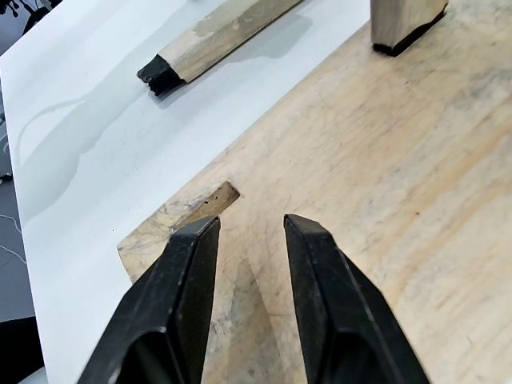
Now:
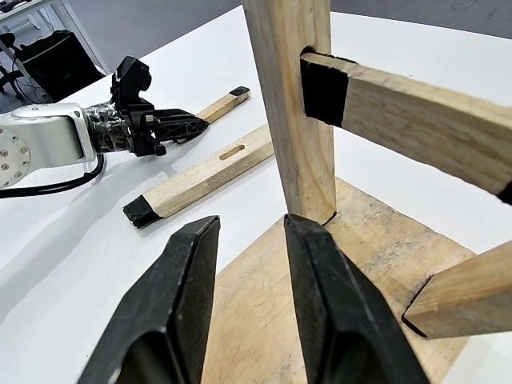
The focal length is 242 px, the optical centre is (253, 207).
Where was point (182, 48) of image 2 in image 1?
out of view
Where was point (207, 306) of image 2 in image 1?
on the gripper
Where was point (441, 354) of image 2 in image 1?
out of view
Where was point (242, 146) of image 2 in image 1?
out of view
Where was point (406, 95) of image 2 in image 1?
out of view
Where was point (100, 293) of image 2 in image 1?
[121, 167]
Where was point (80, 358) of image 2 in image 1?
[104, 231]
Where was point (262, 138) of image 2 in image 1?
out of view
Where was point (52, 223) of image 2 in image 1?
[68, 107]
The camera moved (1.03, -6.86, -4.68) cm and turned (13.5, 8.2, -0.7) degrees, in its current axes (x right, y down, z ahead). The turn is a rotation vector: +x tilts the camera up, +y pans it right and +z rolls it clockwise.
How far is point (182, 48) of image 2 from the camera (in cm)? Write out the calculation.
In image 1: out of view, so can't triangulate
Depth by eye: about 54.1 cm
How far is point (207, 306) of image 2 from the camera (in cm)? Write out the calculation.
In image 1: it moves with the camera, so can't triangulate
Depth by eye: about 7.7 cm
